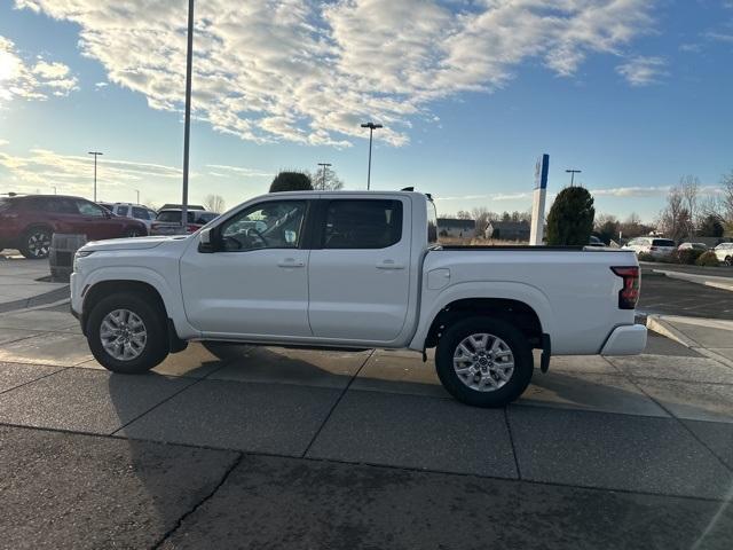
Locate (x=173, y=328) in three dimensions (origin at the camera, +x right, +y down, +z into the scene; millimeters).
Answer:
(-2017, 557, 5637)

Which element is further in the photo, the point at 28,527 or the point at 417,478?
the point at 417,478

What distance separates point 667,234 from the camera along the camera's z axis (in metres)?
61.7

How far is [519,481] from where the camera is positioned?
363cm

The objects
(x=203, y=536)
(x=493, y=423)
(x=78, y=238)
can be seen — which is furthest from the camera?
(x=78, y=238)

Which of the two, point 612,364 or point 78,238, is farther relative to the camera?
point 78,238

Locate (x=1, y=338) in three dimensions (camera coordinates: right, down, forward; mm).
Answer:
(-4764, 830, 7043)

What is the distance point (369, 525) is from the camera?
3.08 m

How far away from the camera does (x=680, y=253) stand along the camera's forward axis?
3116cm

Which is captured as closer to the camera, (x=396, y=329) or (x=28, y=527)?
(x=28, y=527)

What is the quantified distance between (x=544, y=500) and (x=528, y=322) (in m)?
2.00

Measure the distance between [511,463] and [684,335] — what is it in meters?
5.81

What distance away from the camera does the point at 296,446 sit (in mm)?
4062

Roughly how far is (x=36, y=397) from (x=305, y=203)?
3.06 metres

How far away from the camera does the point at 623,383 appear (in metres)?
5.96

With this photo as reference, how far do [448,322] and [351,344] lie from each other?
970 mm

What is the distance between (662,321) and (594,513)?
681cm

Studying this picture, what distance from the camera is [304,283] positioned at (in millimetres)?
5262

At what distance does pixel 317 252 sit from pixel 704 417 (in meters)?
3.90

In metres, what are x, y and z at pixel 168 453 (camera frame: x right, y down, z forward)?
(-1.42, 1.28, 3.88)

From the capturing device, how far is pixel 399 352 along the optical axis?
279 inches

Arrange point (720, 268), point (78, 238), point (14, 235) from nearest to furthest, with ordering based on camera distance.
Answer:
point (78, 238)
point (14, 235)
point (720, 268)

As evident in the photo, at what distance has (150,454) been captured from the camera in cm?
385
